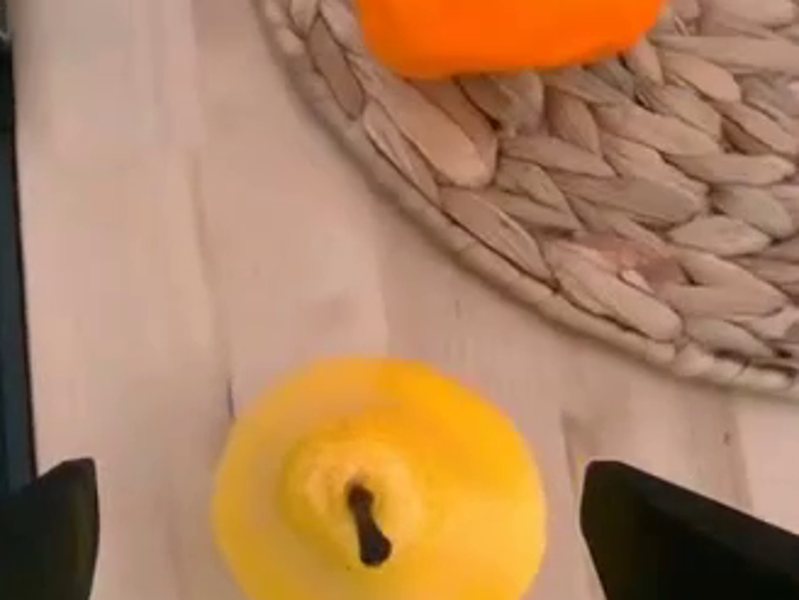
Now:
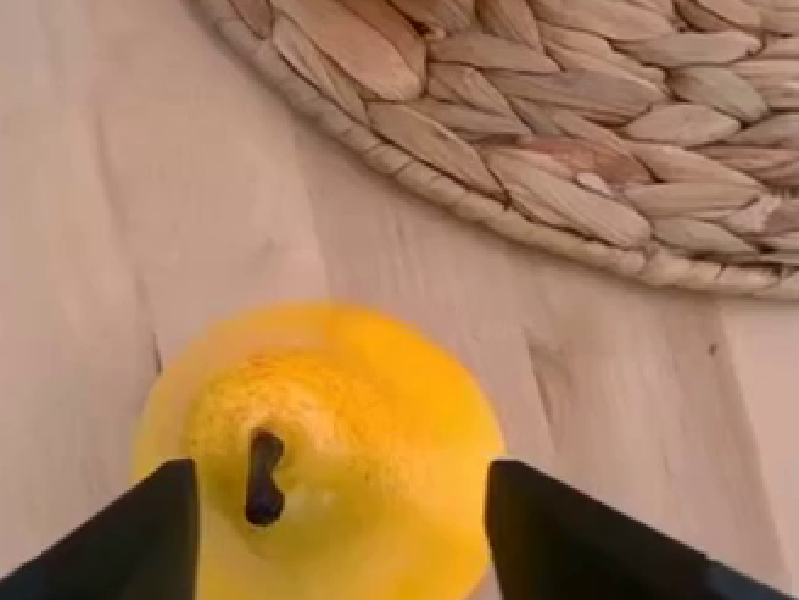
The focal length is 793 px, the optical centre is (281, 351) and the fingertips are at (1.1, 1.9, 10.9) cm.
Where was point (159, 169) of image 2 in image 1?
[248, 225]
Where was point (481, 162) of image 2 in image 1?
[537, 250]
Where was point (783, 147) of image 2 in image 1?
out of view
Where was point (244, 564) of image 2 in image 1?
[321, 588]
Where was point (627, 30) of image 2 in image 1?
[678, 145]
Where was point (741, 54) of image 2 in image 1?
[778, 178]
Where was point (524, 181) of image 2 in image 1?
[574, 271]
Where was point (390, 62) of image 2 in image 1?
[465, 152]
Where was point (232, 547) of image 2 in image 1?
[317, 576]
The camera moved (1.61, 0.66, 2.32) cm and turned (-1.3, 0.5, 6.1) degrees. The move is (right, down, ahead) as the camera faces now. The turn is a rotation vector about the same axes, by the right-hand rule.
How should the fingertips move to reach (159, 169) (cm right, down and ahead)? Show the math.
Same point in image 1: (248, 225)
Lens distortion: small
Corrected for the turn = (248, 225) rotated by (1.3, -0.5, -6.1) degrees = (227, 211)
Shift in x = 227 - 159 = 68 px
Pixels from centre = 227 - 281 = -54 px
Depth = (focal length * move right - pixels from centre * move ahead) / shift = (793 * 1.61 - (-54) * 2.32) / 68 = (1276.73 - (-125.28)) / 68 = 1402.01 / 68 = 20.6 cm
Right of the camera = (x - centre x) * depth / focal length = (159 - 281) * 20.6 / 793 = -3.2 cm
Down from the camera = (y - centre y) * depth / focal length = (169 - 351) * 20.6 / 793 = -4.7 cm
From the fingertips = (right, down, depth) - fingertips = (-3.2, -4.7, 20.6) - (1.1, 1.9, 10.9) = (-4.3, -6.6, 9.7) cm
Would the fingertips close on that exact spot? no
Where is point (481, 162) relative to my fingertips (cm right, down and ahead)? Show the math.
Same point in image 1: (537, 250)
Lens distortion: small
Corrected for the turn = (537, 250) rotated by (1.3, -0.5, -6.1) degrees = (517, 206)
Shift in y = 206 - 162 = 44 px
Pixels from centre = 206 - 351 = -145 px
Depth = (focal length * move down - pixels from centre * move ahead) / shift = (793 * 0.66 - (-145) * 2.32) / 44 = (523.38 - (-336.4)) / 44 = 859.78 / 44 = 19.5 cm
Right of the camera = (x - centre x) * depth / focal length = (481 - 281) * 19.5 / 793 = 4.9 cm
Down from the camera = (y - centre y) * depth / focal length = (162 - 351) * 19.5 / 793 = -4.6 cm
From the fingertips = (right, down, depth) - fingertips = (4.9, -4.6, 19.5) - (1.1, 1.9, 10.9) = (3.8, -6.5, 8.6) cm
Would the fingertips close on that exact spot? no
